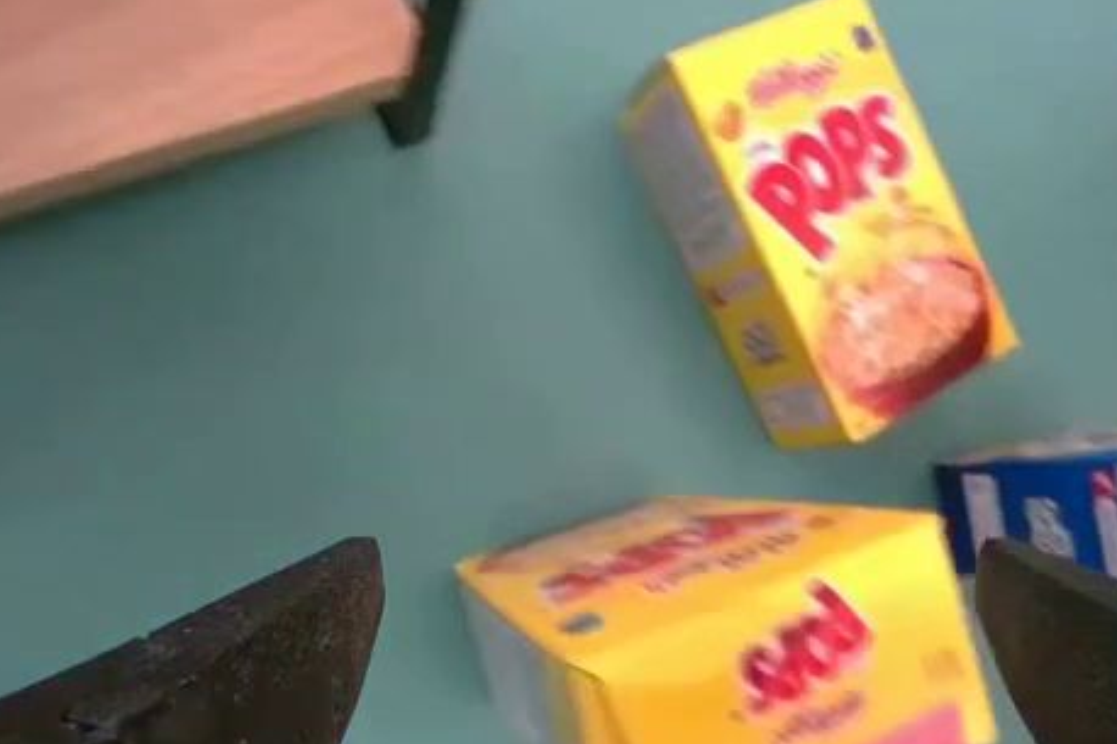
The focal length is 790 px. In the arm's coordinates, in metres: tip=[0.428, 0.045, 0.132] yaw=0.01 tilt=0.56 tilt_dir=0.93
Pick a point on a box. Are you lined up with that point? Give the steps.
Box: pixel (715, 669)
Spot straight below the gripper: (486, 537)
Error right in the picture ≈ 0.010 m
Error up in the picture ≈ -0.016 m
Picture right, in the arm's axes = (cos(yaw), sin(yaw)) = (cos(0.01), sin(0.01)) = (1.000, 0.010)
Picture up, in the arm's axes = (-sin(yaw), cos(yaw)) = (-0.010, 1.000)
Move = error right × picture right + error up × picture up = 0.010 × (1.000, 0.010) + (-0.016) × (-0.010, 1.000) = (0.010, -0.016) m
New position = tip + move = (0.428, 0.045) + (0.010, -0.016) = (0.438, 0.029) m
Distance to move = √(0.010² + (-0.016)²) = 0.019 m
Lined up (within 0.02 m)? 0.019 < 0.02, so yes
